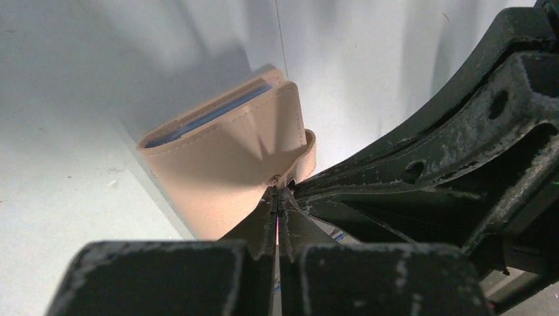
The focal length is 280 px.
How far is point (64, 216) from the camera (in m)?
0.119
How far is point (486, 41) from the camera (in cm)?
8.8
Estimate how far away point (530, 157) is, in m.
0.067
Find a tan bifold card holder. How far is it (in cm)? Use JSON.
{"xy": [233, 148], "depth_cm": 13.0}
